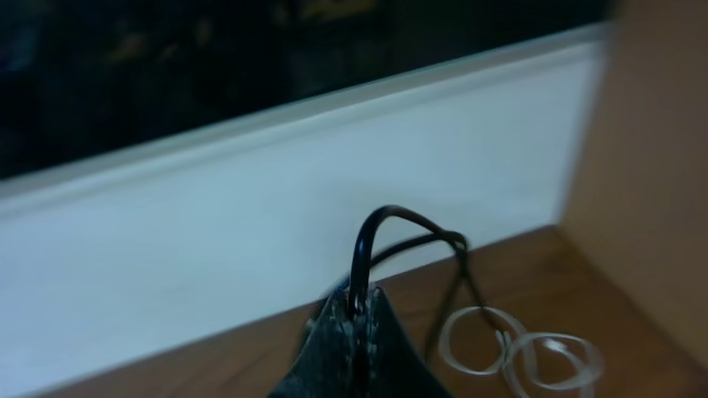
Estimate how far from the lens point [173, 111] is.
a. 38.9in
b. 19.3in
b
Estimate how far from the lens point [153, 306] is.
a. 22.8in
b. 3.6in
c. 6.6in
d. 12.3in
a
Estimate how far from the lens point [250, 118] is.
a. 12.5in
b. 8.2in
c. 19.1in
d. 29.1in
c
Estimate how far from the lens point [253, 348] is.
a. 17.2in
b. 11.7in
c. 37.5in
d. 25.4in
d
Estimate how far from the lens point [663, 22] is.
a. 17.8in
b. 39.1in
a
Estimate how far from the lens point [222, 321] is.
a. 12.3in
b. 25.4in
b
